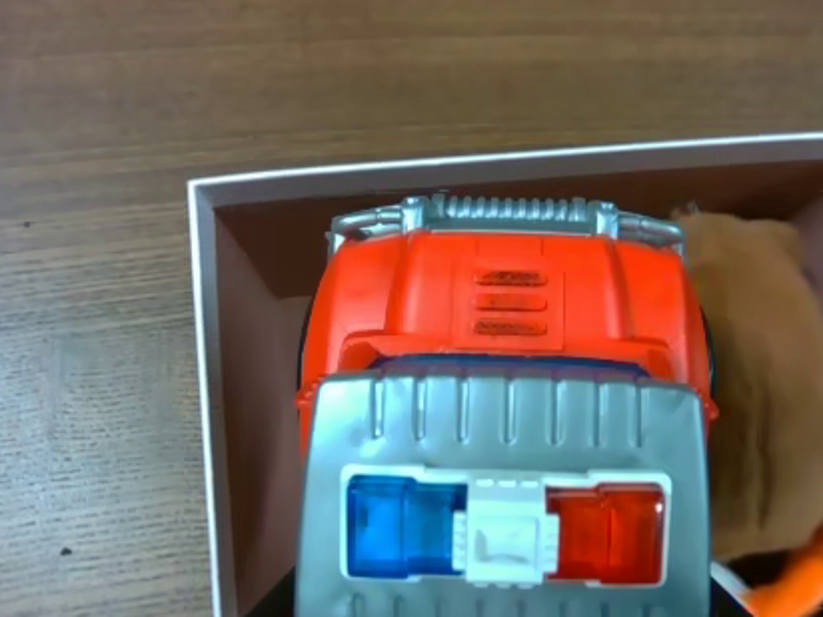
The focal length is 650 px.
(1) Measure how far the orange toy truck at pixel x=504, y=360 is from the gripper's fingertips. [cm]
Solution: 3.9cm
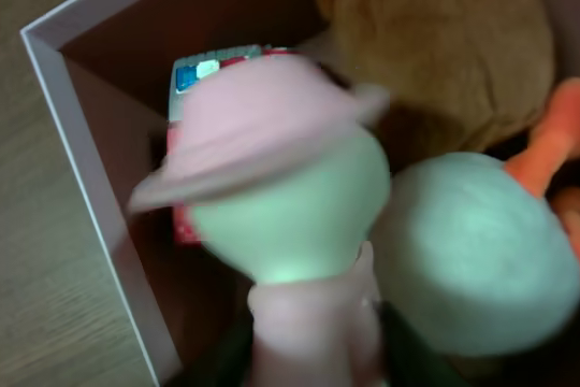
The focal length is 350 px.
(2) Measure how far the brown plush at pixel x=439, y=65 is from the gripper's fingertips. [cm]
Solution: 9.0cm
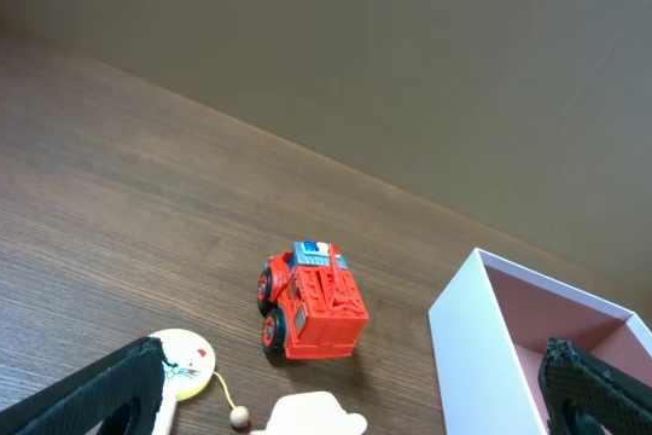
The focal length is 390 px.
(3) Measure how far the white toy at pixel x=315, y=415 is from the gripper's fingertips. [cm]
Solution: 14.9cm
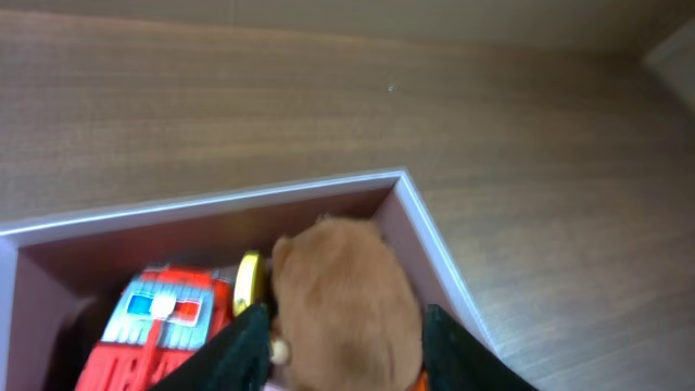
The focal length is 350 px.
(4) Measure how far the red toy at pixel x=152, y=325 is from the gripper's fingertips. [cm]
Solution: 10.5cm
